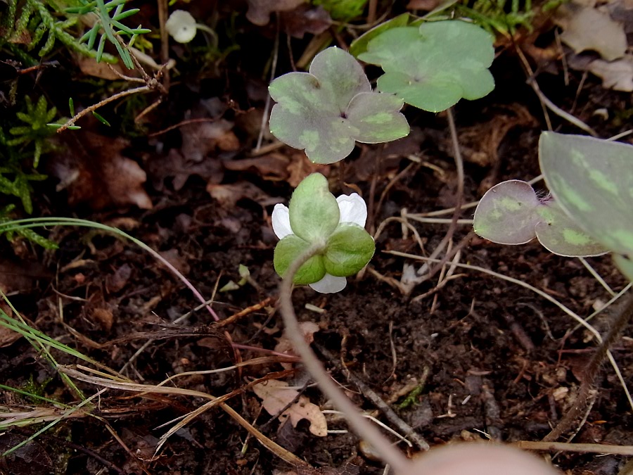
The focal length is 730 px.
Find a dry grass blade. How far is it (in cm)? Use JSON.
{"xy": [191, 393], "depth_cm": 20.7}
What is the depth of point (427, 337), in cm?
22.8
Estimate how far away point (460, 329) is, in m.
0.23
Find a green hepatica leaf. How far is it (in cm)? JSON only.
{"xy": [433, 62], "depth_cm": 22.8}
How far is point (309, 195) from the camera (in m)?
0.19
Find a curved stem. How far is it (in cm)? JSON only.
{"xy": [457, 205], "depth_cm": 23.0}
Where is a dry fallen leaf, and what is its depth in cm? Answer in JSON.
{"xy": [99, 173], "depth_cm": 25.9}
